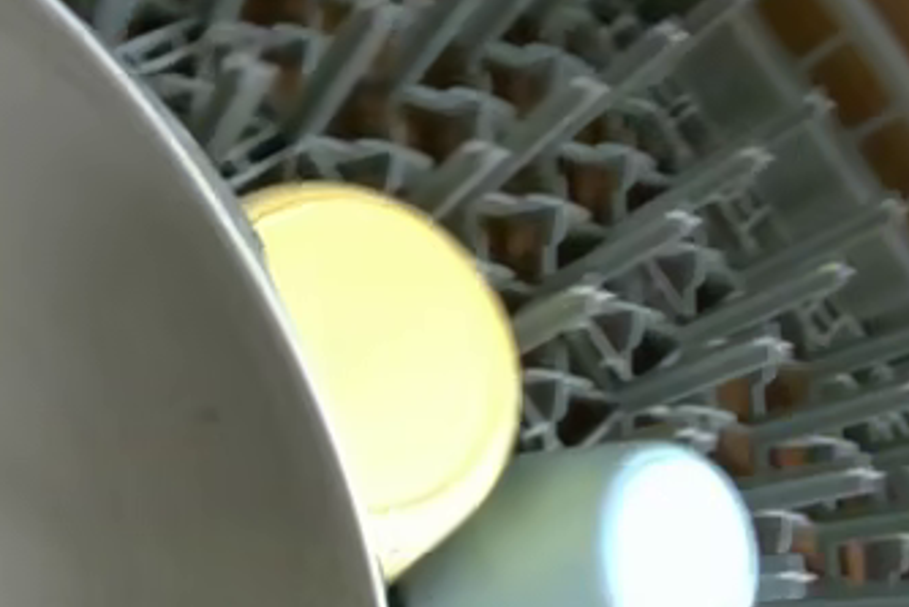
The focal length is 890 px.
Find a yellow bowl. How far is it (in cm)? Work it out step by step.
Location: (404, 374)
Opposite edges: (347, 187), (470, 513)
Size in the image = sqrt((470 - 347)^2 + (513 - 187)^2) = 348 px
True size: about 9.2 cm
Depth = focal length * true size / size in the image = 890 * 9.2 / 348 = 23.5 cm
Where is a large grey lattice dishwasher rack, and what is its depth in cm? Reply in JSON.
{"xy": [825, 210], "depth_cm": 41.8}
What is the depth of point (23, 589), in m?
0.134
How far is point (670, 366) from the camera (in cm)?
37.0
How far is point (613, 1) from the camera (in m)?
0.423
